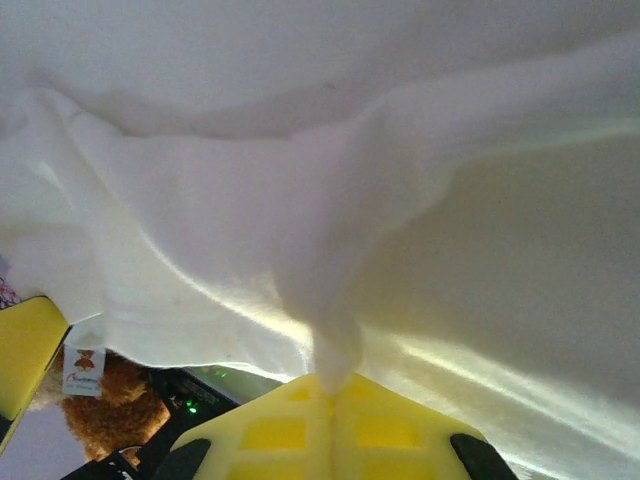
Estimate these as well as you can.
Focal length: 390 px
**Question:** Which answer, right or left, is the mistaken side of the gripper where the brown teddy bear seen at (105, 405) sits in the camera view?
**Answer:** right

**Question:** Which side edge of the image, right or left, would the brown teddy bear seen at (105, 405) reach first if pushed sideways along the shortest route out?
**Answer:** left

